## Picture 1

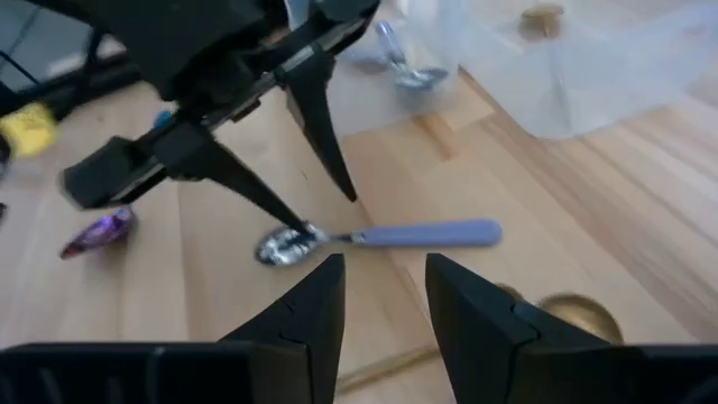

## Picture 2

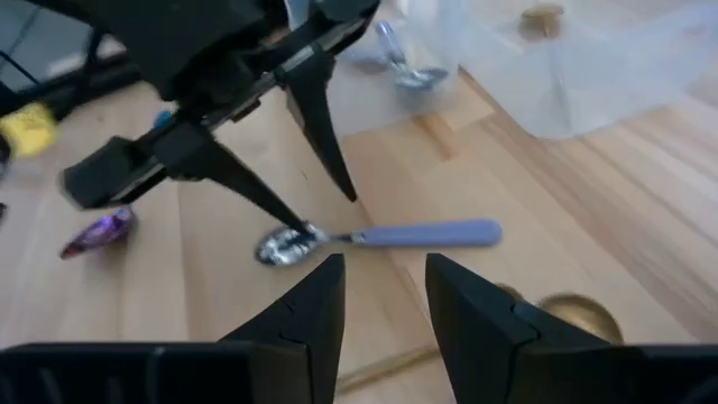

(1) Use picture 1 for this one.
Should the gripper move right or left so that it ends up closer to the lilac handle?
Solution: right
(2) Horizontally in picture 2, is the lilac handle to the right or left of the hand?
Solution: right
